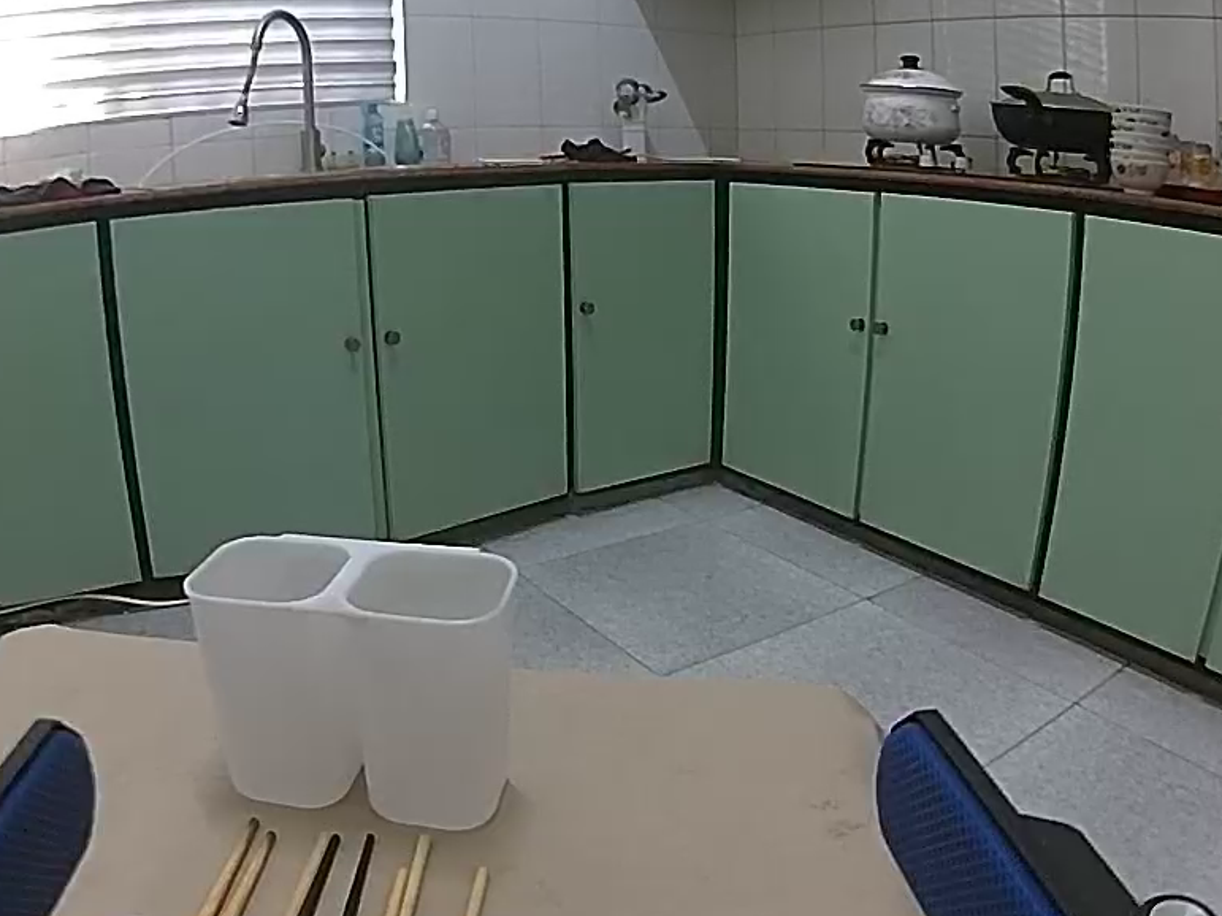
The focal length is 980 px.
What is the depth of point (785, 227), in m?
2.029
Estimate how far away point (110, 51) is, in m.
1.998
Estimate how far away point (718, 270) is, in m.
2.245
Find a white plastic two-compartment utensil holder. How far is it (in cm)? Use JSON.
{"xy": [347, 655], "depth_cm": 42.5}
